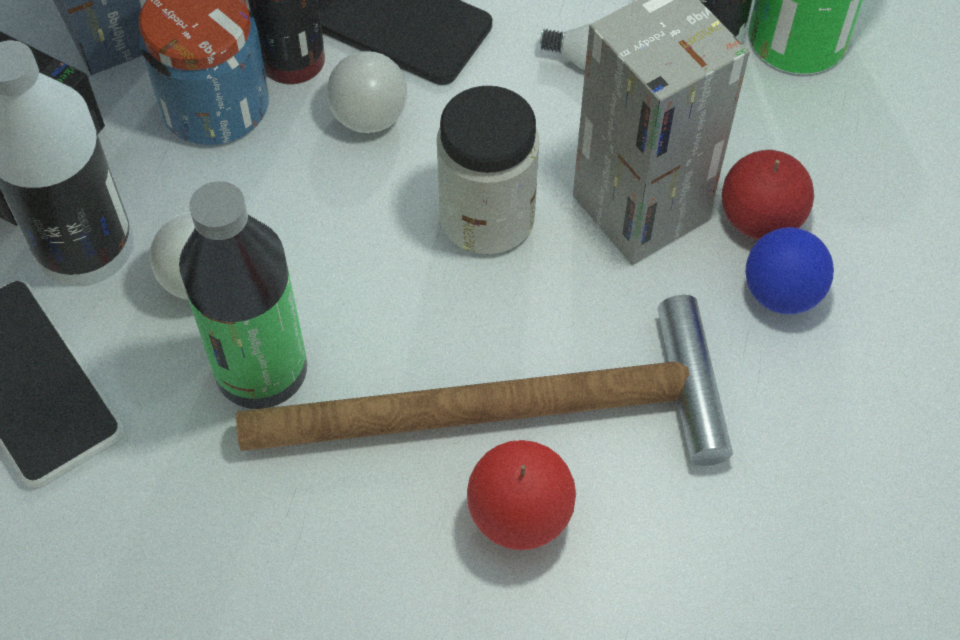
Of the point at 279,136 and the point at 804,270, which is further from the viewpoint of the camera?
the point at 279,136

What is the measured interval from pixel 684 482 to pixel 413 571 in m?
0.18

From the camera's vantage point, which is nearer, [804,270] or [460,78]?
[804,270]

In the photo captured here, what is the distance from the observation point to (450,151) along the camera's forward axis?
92.6 cm

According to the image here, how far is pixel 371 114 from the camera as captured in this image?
1.02 metres

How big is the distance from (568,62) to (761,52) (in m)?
0.14

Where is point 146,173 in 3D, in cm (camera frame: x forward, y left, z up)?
(104.4, 23.5, 10.3)

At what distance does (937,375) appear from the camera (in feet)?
3.16

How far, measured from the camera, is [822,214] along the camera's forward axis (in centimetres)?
102.7

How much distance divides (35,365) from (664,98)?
43.6 cm

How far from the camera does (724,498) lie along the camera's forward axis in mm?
921

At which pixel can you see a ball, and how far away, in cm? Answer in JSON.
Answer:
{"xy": [789, 270], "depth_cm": 94.3}

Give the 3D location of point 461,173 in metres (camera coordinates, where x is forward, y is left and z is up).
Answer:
(0.934, 0.012, 0.092)

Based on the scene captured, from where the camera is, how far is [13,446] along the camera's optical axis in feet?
3.05

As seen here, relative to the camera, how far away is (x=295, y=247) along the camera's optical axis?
101.3 cm

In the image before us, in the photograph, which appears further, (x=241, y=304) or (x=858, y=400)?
(x=858, y=400)

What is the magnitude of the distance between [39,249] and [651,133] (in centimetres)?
40.2

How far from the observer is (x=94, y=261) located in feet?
3.21
